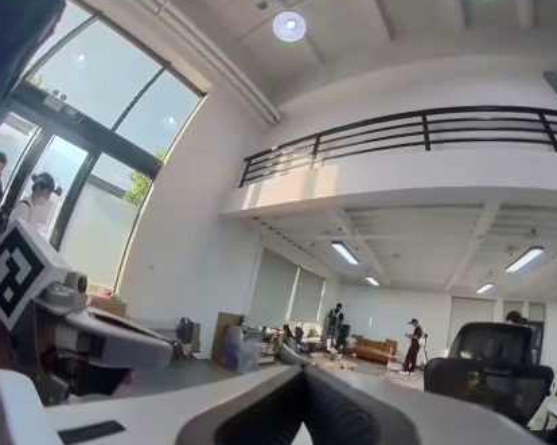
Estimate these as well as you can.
Input: Which is farther out, the surface at (272, 246) or the surface at (346, 213)? Reply in plain English.
Output: That's the surface at (272, 246).
Input: How far away from the viewer does the surface at (299, 315) sit? [m] Reply in plain English.
Output: Maybe 5.28 m.
Input: Please tell me the depth of the surface at (315, 307) as seen from the camera. [m] Reply in plain English.
Output: 5.75 m from the camera.
Input: please estimate depth for the surface at (411, 246)
[m] Reply in plain English.
Output: Depth: 3.29 m.
